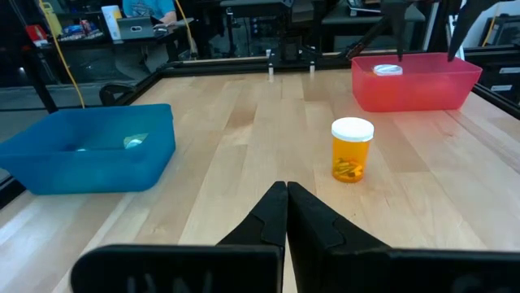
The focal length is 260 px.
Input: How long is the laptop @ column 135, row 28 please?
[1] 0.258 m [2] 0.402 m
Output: 1
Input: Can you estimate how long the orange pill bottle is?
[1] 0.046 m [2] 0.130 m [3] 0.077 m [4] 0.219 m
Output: 3
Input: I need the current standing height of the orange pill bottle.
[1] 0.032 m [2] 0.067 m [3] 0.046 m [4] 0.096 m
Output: 2
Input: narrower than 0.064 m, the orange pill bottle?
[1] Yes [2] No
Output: 1
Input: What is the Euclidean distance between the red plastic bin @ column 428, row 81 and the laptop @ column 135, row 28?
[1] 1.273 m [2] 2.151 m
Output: 2
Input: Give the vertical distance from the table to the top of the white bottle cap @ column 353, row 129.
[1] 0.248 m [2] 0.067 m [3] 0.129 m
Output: 2
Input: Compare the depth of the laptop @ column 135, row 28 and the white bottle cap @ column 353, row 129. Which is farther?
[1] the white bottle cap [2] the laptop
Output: 2
